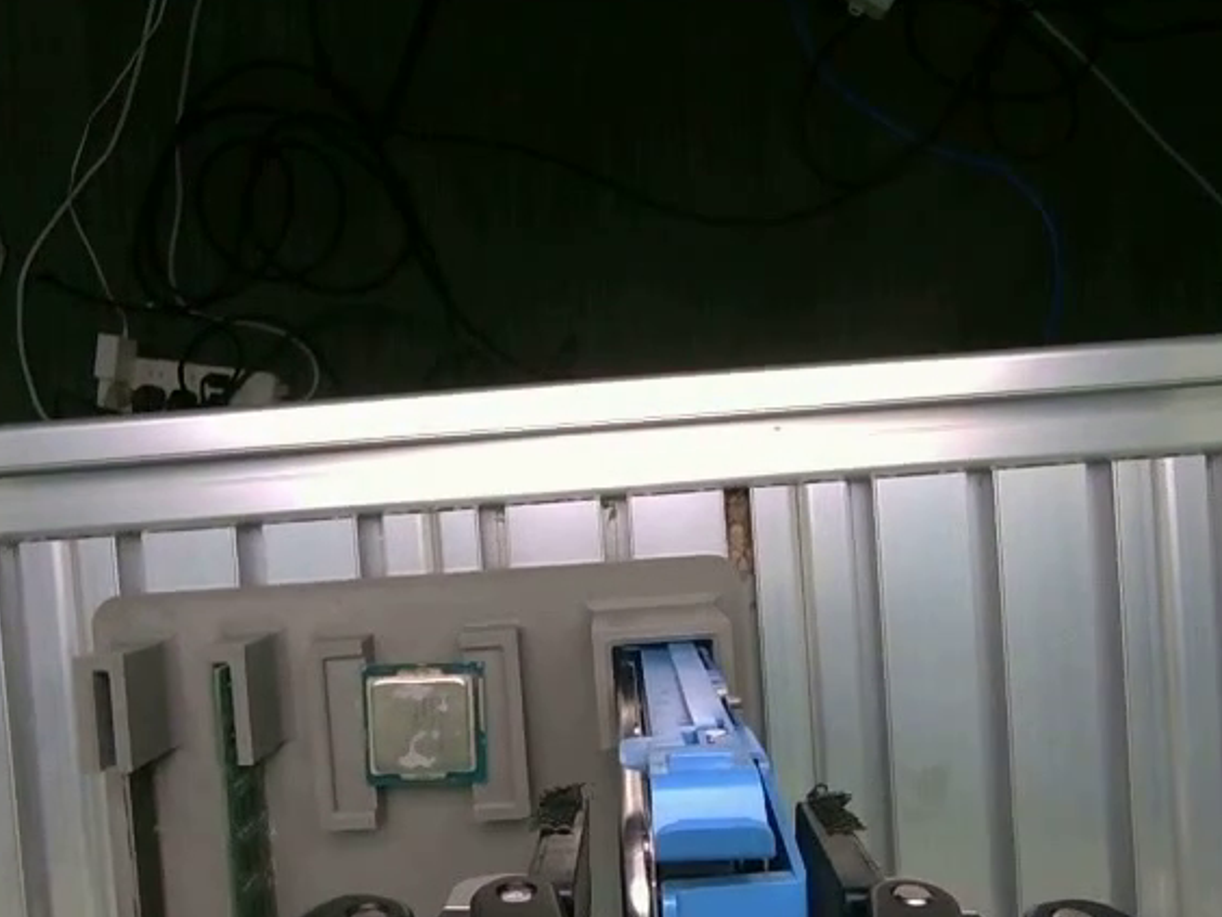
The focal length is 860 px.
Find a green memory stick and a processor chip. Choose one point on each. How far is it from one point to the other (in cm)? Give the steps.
Green memory stick: pixel (250, 803), depth ~ 25.6 cm
Processor chip: pixel (423, 720), depth ~ 25.5 cm
Difference in the image plane ~ 5.9 cm
Depth difference = 25.6 - 25.5 = 0.1 cm
Straight-line distance = sqrt(difference in the image plane**2 + depth difference**2) = sqrt(5.9**2 + 0.1**2) = 5.9 cm
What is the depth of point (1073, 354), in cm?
27.3
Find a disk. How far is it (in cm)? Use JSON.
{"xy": [716, 879], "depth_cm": 11.9}
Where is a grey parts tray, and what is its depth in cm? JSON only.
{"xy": [562, 599], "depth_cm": 26.8}
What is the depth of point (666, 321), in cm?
107.8
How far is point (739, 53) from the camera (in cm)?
106.3
